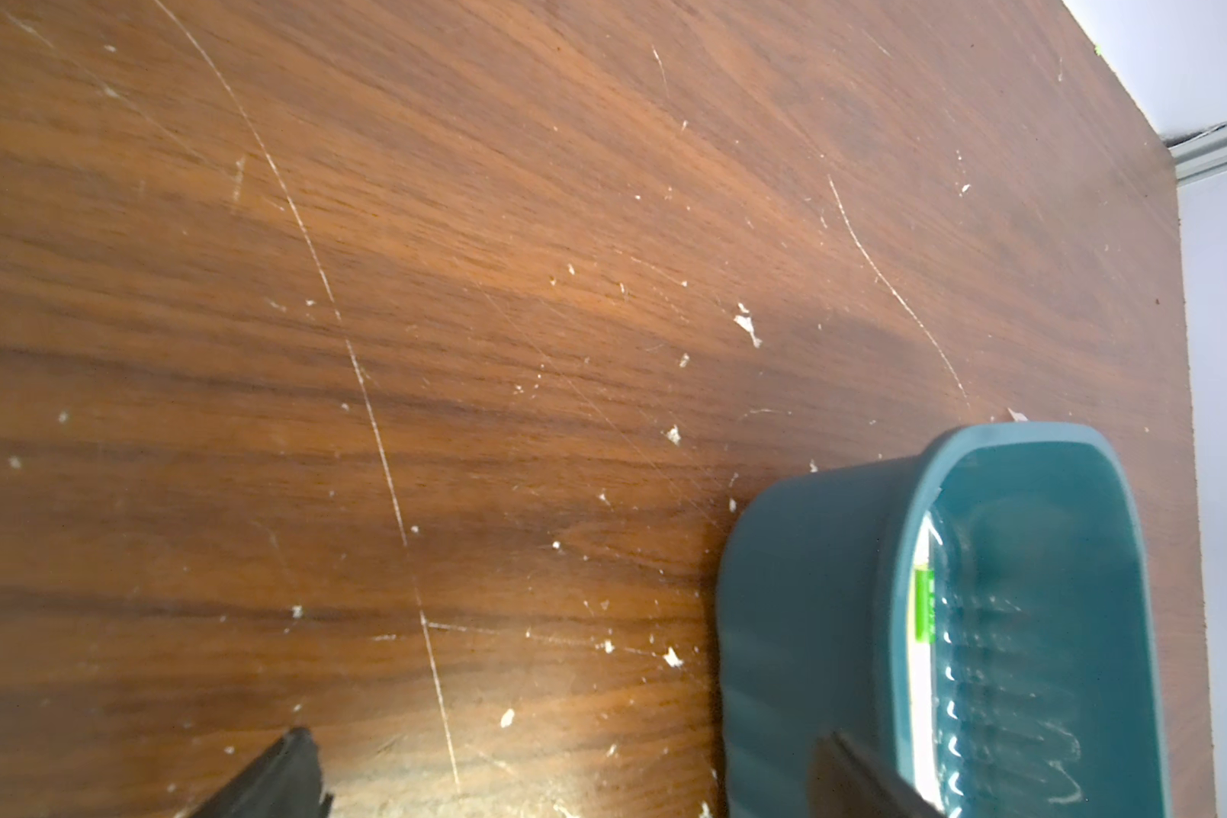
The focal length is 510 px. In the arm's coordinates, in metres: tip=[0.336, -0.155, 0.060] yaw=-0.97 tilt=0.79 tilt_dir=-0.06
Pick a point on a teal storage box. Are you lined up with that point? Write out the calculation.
Teal storage box: at (935, 601)
Spot straight below the gripper: (476, 675)
Error right in the picture ≈ 0.201 m
Error up in the picture ≈ 0.002 m
Picture right, in the arm's axes = (cos(yaw), sin(yaw)) = (cos(-0.97), sin(-0.97)) = (0.565, -0.825)
Picture up, in the arm's axes = (-sin(yaw), cos(yaw)) = (0.825, 0.565)
Move = error right · picture right + error up · picture up = 0.201 · (0.565, -0.825) + 0.002 · (0.825, 0.565) = (0.115, -0.165) m
New position = tip + move = (0.336, -0.155) + (0.115, -0.165) = (0.451, -0.320) m
Distance to move = √(0.115² + (-0.165)²) = 0.201 m
Lined up (within 0.02 m)? 0.201 ≥ 0.02, so no
